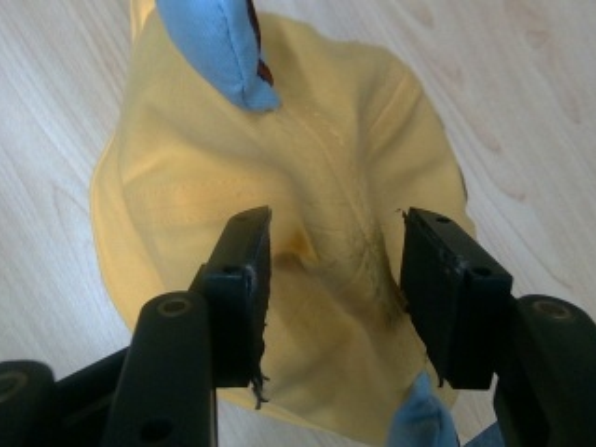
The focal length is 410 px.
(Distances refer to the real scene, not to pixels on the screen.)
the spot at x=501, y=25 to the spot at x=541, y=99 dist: 2 inches.
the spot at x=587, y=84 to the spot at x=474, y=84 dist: 3 inches.
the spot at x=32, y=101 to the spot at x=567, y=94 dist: 12 inches.
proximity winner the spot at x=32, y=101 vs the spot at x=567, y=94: The spot at x=32, y=101.
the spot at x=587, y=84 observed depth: 10 inches.
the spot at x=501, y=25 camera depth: 10 inches.
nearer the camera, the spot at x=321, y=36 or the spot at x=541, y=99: The spot at x=321, y=36.
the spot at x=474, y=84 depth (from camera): 9 inches.
